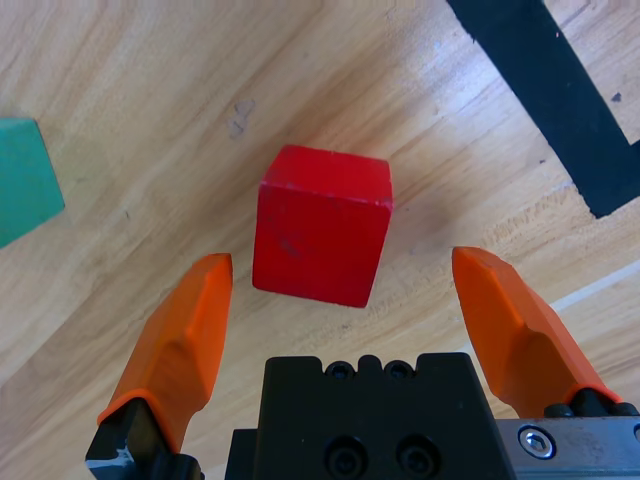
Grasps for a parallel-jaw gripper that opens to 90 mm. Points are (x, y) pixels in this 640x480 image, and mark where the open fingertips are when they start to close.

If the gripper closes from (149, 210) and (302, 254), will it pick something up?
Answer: No

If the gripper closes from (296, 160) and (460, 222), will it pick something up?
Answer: No

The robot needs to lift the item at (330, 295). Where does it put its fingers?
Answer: [[245, 195], [409, 223]]

